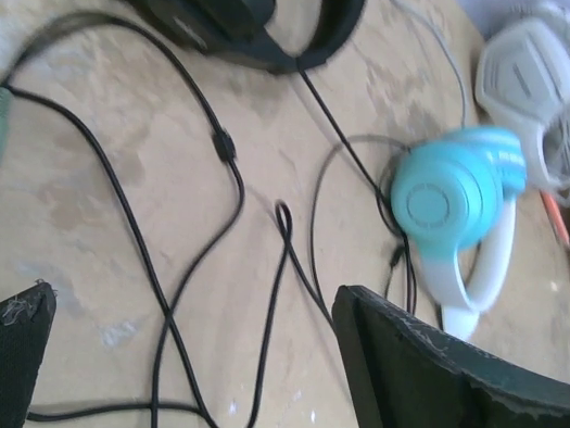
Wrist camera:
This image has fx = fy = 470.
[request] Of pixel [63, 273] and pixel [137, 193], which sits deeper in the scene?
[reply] Ranking pixel [63, 273] and pixel [137, 193] by depth, the farther comes out as pixel [137, 193].
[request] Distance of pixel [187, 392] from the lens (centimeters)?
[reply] The depth of pixel [187, 392] is 24.6 centimetres.
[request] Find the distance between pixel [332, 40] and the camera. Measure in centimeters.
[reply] Measured from the camera, pixel [332, 40] is 30.5 centimetres away.
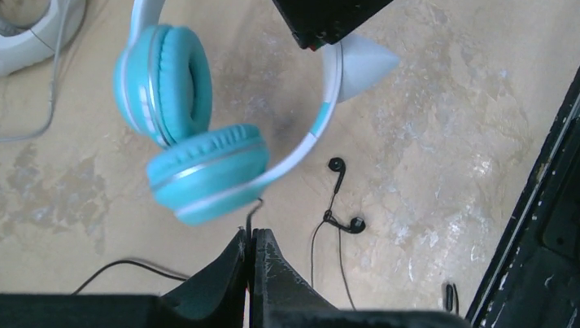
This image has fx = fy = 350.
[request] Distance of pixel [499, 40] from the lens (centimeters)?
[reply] The depth of pixel [499, 40] is 37.6 centimetres.
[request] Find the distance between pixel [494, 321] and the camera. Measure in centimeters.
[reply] Measured from the camera, pixel [494, 321] is 32.3 centimetres away.
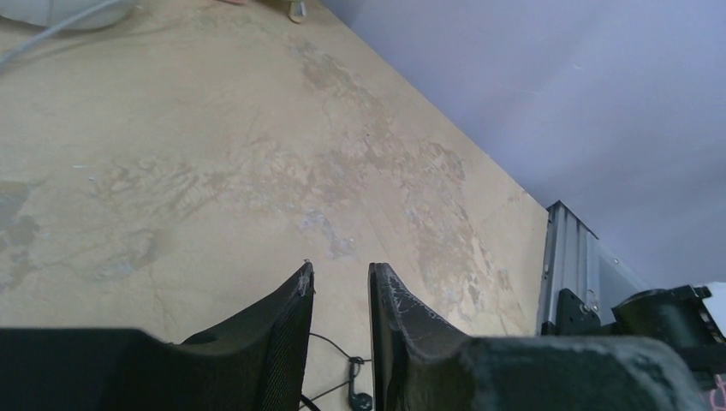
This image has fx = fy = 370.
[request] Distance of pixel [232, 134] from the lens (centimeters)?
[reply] The depth of pixel [232, 134] is 34.8 centimetres.
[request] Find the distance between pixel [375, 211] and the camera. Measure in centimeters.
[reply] Measured from the camera, pixel [375, 211] is 39.8 centimetres away.
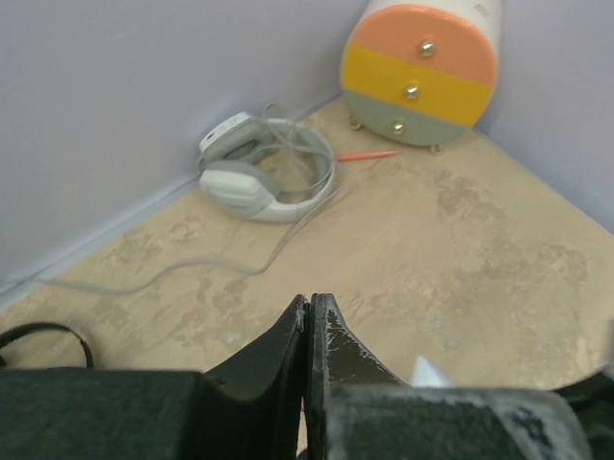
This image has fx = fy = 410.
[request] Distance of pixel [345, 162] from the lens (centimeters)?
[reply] The depth of pixel [345, 162] is 72.3 centimetres.
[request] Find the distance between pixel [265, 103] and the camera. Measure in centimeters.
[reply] Measured from the camera, pixel [265, 103] is 69.7 centimetres away.
